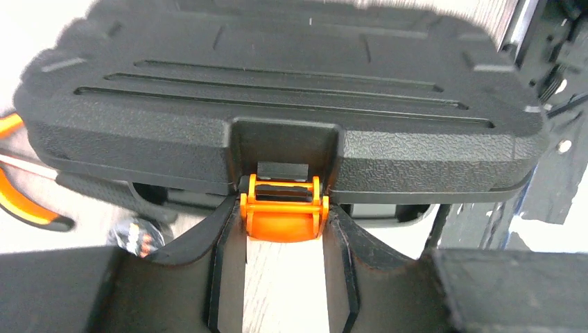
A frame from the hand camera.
Q: Tell me how far into the scene the spot at (437, 184) sits, measured from the camera.
a) 4.9 in
b) 3.0 in
A: a)
Q: What's the distance to the spot at (233, 183) from the camera position?
a) 4.9 in
b) 1.5 in
c) 3.3 in
d) 2.2 in
A: a)
Q: Who's farther from the camera here, the spot at (454, 202) or the spot at (488, 229)?
a) the spot at (454, 202)
b) the spot at (488, 229)
A: b)
Q: Distance, the spot at (437, 184) to the spot at (209, 223)?
a) 1.7 in
b) 3.6 in
A: b)
Q: Checking: how far is the spot at (396, 189) from my camera right now?
a) 5.0 in
b) 7.0 in
c) 3.5 in
d) 9.9 in
A: a)
Q: Estimate how far from the lens the spot at (209, 223) is.
a) 4.0 in
b) 8.1 in
c) 2.8 in
d) 5.7 in
A: a)
Q: Straight-line distance, the spot at (488, 229) to the spot at (454, 202)?
a) 3.5 in
b) 2.4 in
c) 7.5 in
d) 5.1 in
A: c)
